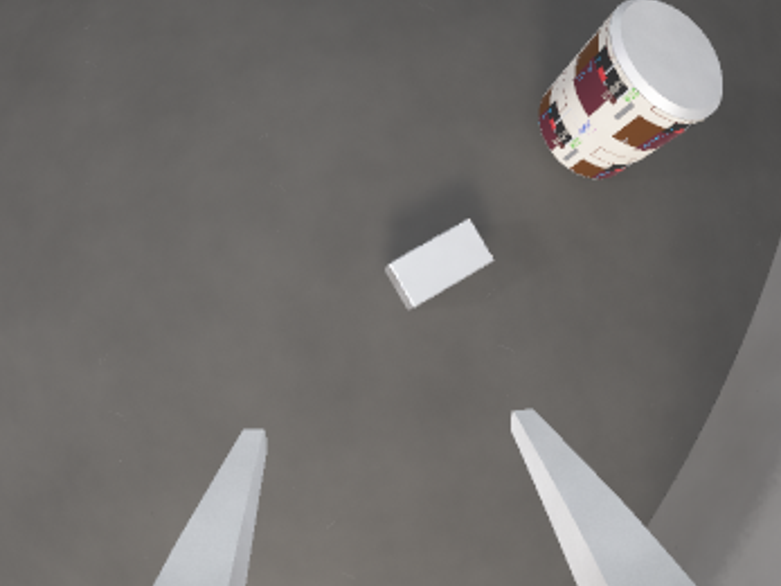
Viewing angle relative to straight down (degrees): 9
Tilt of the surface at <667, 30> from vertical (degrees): 90
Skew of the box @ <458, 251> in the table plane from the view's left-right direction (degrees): 30
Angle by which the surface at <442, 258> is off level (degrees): 0
